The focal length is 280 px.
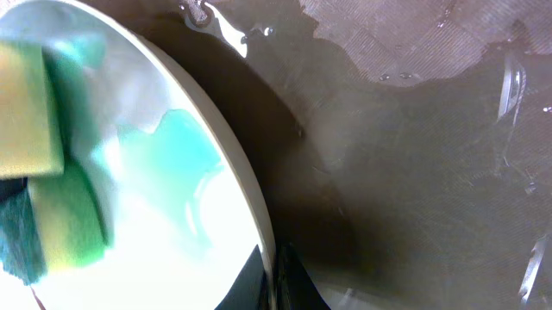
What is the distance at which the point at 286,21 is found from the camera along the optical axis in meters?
0.08

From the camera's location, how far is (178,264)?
11.9 cm

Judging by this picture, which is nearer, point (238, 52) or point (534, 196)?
point (534, 196)

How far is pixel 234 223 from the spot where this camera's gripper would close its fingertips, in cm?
1.8

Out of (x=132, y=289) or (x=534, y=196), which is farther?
(x=132, y=289)

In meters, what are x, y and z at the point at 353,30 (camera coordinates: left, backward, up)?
(-0.020, -0.070, 0.031)

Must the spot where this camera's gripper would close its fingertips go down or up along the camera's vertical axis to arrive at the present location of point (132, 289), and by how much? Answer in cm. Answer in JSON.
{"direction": "down", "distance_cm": 3.2}

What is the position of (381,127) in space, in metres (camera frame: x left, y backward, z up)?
(-0.028, -0.072, 0.007)

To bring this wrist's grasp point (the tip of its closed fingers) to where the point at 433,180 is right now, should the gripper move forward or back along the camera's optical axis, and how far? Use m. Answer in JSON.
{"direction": "back", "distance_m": 0.025}

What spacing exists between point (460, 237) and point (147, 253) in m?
0.12

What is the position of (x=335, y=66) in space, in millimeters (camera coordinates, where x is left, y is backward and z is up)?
(-17, -74, 23)

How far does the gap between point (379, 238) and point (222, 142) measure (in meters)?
0.05

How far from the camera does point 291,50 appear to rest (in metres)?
0.08

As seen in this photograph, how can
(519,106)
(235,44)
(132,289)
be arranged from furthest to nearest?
(132,289) → (235,44) → (519,106)

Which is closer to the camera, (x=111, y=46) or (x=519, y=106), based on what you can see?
(x=519, y=106)

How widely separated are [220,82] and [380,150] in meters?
0.06

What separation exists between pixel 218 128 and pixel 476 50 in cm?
6.9

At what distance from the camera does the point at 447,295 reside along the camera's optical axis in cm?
7.4

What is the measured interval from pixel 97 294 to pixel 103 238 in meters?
0.04

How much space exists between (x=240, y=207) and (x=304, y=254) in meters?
0.03

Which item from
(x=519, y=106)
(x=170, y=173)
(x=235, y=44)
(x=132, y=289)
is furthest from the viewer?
(x=132, y=289)

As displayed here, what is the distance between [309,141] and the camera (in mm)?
83

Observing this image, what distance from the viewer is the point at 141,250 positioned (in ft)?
0.42

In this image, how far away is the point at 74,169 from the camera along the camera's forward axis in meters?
0.14

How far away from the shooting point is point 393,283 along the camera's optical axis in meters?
0.08

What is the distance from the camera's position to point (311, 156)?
0.273 feet

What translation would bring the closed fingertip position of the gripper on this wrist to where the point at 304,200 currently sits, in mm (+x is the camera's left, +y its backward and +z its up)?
(-10, 7, 20)
